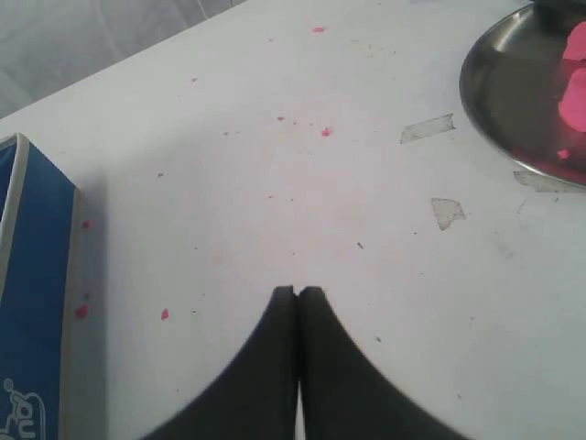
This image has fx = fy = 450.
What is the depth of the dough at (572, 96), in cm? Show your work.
Actual size ≈ 4.2 cm
Edge pixels: (572, 75), (572, 126)
Size in pixels = 126 - 75 = 51 px
Distance from the camera = focal length * actual size / size in pixels = 450 * 4.2 / 51 = 37.1 cm
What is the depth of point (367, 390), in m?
0.072
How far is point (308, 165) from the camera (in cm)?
42.3
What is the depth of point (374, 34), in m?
0.522
